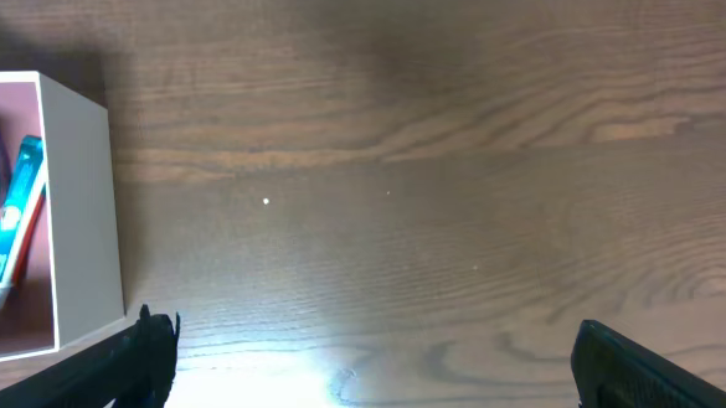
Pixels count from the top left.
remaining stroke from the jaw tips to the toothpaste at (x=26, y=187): 22.8 centimeters
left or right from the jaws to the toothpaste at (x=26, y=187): left
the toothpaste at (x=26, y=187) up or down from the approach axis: down
